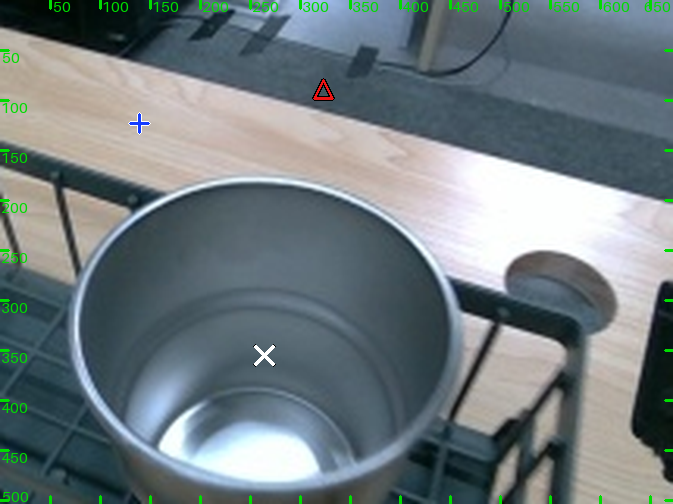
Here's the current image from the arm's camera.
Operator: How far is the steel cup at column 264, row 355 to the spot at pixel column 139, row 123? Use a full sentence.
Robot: The direct distance between the steel cup at column 264, row 355 and the spot at pixel column 139, row 123 works out to 227 millimeters.
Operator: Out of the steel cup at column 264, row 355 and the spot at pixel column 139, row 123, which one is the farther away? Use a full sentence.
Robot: When the steel cup at column 264, row 355 and the spot at pixel column 139, row 123 are compared by camera distance, the farther is the spot at pixel column 139, row 123.
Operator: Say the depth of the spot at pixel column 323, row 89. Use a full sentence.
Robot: The distance from the camera to the spot at pixel column 323, row 89 is 1605 millimeters.
